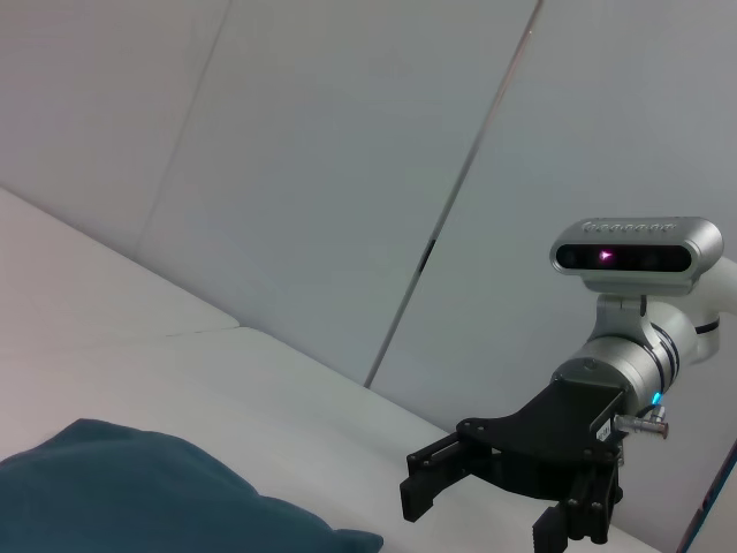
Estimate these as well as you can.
Depth to the grey panelled wall @ x=347, y=173, please. In inches, please. Format: JSON -> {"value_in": 35.5}
Guess how far point x=358, y=130 is from the lens. In inches, please. Format: JSON -> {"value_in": 35.3}
I'd like the distance from the camera to point x=327, y=216. In inches, please. Format: JSON -> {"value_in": 35.9}
Judging from the image, how far is the grey panelled wall @ x=347, y=173 from point x=358, y=130 (inches)? Format: JSON -> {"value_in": 2.2}
Could you tell me how far apart point x=377, y=425 and point x=729, y=125 really are (inches)? Format: JSON -> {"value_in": 19.4}
please estimate depth for point x=99, y=187
In inches, please. Format: JSON -> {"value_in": 40.6}
